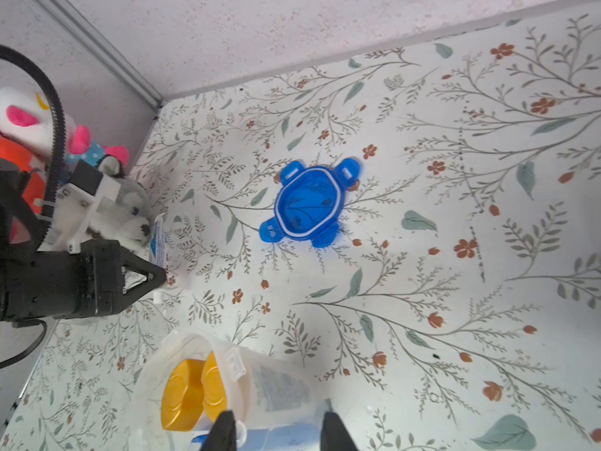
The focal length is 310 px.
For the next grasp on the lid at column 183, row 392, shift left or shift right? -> left
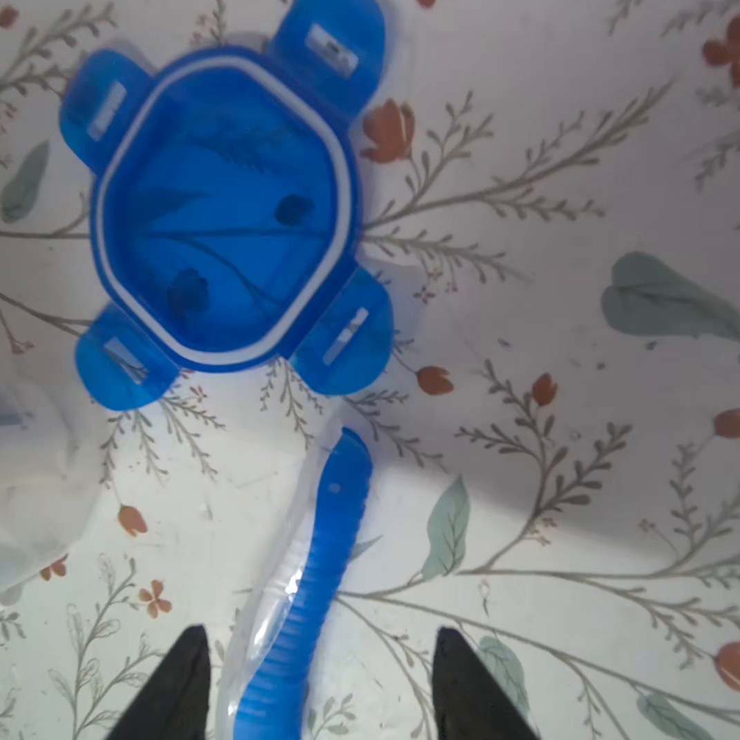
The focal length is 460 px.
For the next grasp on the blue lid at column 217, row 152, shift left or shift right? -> left
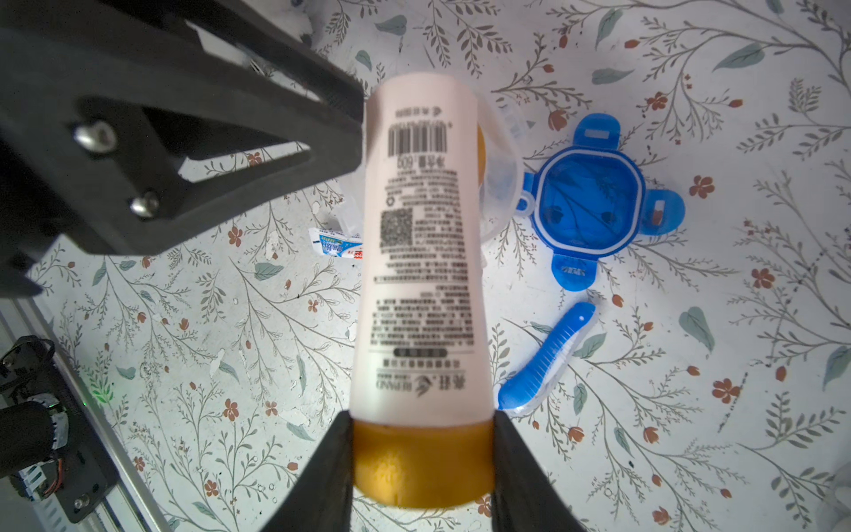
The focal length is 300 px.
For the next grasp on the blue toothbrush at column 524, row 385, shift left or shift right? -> right
